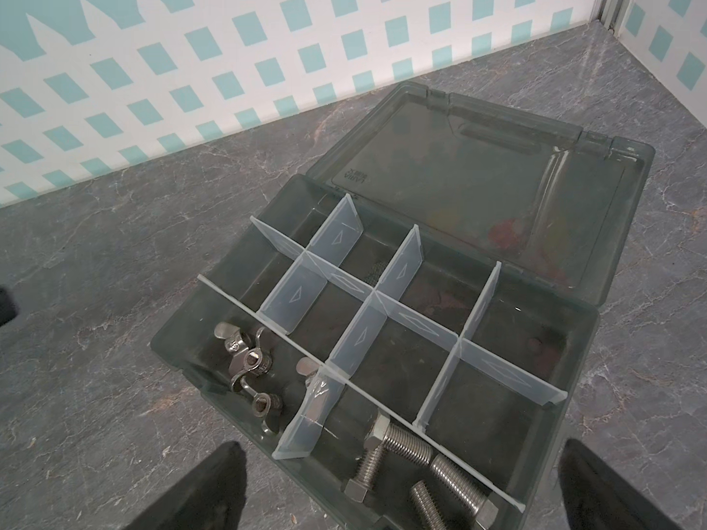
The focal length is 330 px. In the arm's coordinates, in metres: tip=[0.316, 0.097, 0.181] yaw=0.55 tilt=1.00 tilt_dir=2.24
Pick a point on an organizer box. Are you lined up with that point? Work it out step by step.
Organizer box: at (582, 347)
Going straight down, the gripper lands at: (437, 473)
Error right in the image ≈ 0.105 m
Error up in the image ≈ 0.069 m
Image right, in the arm's axes = (cos(yaw), sin(yaw)) = (cos(0.55), sin(0.55)) = (0.853, 0.523)
Image up, in the arm's axes = (-sin(yaw), cos(yaw)) = (-0.523, 0.853)
Move = error right × image right + error up × image up = 0.105 × (0.853, 0.523) + 0.069 × (-0.523, 0.853) = (0.053, 0.114) m
Target = tip + move = (0.316, 0.097) + (0.053, 0.114) = (0.369, 0.211) m
Distance to move = √(0.053² + 0.114²) = 0.126 m
Lined up (within 0.02 m)? 0.126 ≥ 0.02, so no
